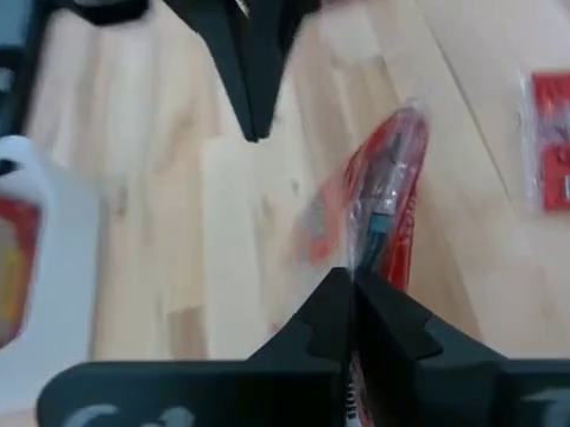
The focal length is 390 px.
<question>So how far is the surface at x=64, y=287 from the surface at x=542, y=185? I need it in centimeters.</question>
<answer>Approximately 33.4 centimeters.</answer>
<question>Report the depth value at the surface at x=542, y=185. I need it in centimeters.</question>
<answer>Close to 22.0 centimeters.</answer>
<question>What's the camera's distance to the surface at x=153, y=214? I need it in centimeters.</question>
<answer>Roughly 34.1 centimeters from the viewpoint.</answer>
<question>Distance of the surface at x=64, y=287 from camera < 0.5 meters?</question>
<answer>Yep</answer>
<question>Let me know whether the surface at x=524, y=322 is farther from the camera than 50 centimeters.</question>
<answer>Nope</answer>
